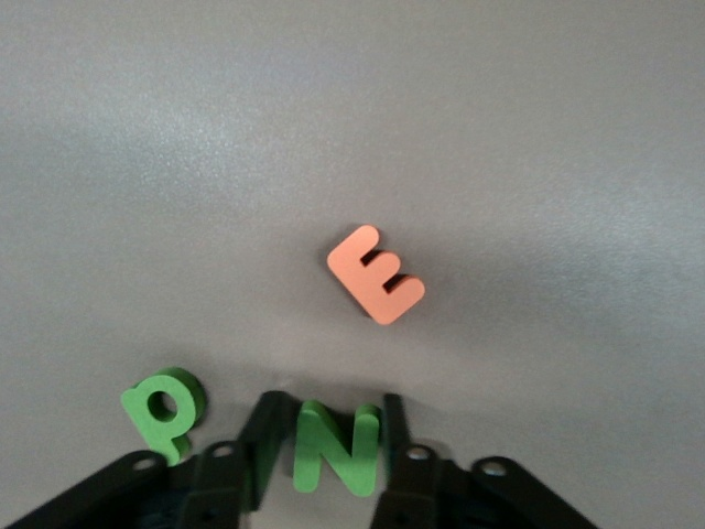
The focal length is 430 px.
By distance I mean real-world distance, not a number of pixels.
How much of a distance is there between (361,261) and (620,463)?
123mm

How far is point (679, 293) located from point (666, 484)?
0.238 ft

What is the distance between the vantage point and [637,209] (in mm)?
146

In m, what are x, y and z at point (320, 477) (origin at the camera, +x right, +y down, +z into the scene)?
(-0.014, 0.079, 0.160)

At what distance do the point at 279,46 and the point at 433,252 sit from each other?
0.09 metres

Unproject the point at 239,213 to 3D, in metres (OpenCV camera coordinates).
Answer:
(-0.041, -0.020, 0.149)

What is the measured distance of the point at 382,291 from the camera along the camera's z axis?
0.469 ft

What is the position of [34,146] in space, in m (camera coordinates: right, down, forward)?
(-0.112, -0.043, 0.147)

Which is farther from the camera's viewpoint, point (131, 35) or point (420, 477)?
point (131, 35)

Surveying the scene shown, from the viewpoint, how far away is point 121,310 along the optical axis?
154 millimetres

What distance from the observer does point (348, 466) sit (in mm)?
150

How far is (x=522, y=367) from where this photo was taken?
154 mm

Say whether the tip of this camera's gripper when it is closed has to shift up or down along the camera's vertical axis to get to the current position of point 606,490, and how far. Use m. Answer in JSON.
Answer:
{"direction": "down", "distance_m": 0.021}

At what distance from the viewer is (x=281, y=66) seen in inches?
5.61

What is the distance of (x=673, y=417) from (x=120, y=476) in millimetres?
183

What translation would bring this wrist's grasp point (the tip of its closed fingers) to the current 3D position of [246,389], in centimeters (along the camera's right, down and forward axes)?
(-3.0, -1.8, -0.7)

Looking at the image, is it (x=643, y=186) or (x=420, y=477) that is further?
(x=643, y=186)

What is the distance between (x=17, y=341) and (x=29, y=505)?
0.07 metres

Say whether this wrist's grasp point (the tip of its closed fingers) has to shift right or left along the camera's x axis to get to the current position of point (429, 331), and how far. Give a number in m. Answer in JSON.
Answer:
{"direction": "right", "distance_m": 0.036}

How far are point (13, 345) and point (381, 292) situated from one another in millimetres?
137

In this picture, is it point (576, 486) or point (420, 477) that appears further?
point (576, 486)

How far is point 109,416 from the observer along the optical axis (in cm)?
15.9

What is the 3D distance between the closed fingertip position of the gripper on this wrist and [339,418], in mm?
11

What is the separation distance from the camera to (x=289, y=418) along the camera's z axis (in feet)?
0.51

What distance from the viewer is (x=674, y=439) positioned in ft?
0.51
